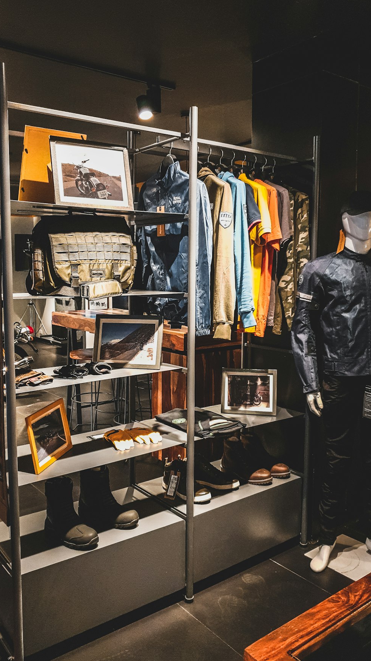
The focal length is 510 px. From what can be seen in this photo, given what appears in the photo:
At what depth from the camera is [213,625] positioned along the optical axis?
7.54 feet

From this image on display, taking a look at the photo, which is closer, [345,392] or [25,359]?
[25,359]

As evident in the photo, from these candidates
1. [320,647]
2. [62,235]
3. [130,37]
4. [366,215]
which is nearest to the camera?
[320,647]

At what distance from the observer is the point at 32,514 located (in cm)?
256

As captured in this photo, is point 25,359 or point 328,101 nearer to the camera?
point 25,359

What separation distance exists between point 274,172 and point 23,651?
2757 millimetres

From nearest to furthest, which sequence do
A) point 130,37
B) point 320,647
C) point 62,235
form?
point 320,647 < point 62,235 < point 130,37

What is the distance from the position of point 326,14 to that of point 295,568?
2.95m

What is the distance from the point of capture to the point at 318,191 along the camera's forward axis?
2847 millimetres

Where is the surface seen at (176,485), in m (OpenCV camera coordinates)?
(-0.05, 0.82, 2.68)

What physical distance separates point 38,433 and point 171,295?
88 cm

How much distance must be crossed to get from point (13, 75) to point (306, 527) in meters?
3.82

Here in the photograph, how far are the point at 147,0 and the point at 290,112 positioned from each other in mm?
1011

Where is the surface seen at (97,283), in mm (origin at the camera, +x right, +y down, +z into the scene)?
(-367, -194, 2109)

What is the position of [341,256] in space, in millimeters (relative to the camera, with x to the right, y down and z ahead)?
(835, -393, 2705)

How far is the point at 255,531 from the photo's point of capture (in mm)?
2797

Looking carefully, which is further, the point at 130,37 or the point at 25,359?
the point at 130,37

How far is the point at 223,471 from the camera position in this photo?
3012 millimetres

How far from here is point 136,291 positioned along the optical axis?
257cm

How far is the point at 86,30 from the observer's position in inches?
118

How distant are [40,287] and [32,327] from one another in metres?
10.1

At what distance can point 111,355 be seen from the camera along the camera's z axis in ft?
8.13

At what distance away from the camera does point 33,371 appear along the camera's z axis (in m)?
2.24
